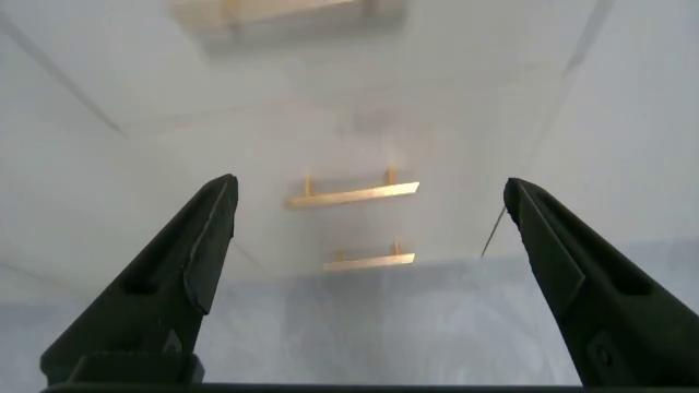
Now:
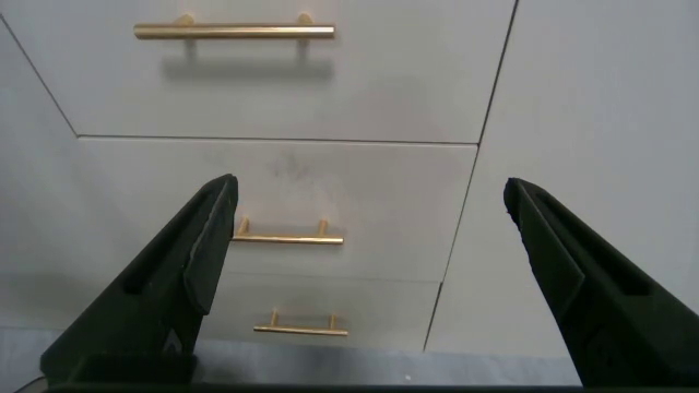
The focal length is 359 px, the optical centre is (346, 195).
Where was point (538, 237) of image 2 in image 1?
on the gripper
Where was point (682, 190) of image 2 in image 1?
out of view
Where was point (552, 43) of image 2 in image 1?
out of view
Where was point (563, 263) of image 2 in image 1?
on the gripper
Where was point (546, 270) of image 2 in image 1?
on the gripper
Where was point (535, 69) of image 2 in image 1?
out of view
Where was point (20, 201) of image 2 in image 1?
[93, 202]
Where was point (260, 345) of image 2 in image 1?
[325, 282]
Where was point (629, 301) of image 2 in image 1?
on the gripper
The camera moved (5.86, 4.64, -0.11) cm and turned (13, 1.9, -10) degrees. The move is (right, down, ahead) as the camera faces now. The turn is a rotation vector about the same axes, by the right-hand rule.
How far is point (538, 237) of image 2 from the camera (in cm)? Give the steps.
Same point in image 1: it moves with the camera, so can't triangulate
Estimated depth ~ 10.4 cm
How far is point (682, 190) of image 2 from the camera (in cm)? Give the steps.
Same point in image 1: out of view, so can't triangulate
Estimated depth ~ 39.6 cm
